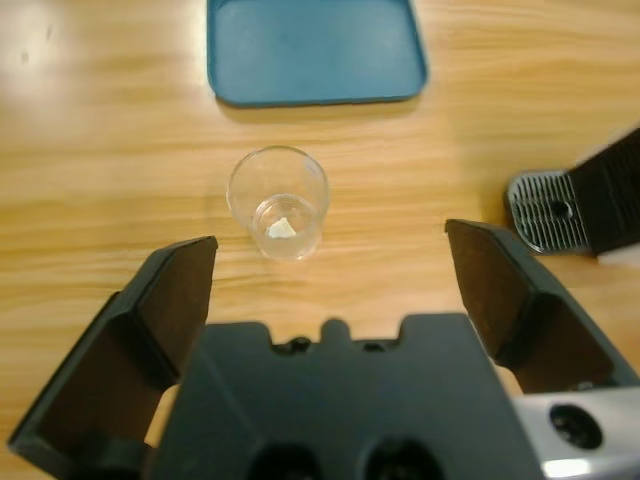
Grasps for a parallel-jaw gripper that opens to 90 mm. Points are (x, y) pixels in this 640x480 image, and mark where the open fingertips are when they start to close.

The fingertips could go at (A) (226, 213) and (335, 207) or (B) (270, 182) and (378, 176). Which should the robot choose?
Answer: A

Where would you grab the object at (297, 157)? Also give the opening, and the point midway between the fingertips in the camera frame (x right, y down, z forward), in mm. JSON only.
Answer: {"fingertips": [[224, 215], [336, 197]], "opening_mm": 90, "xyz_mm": [-36, -42, 236]}

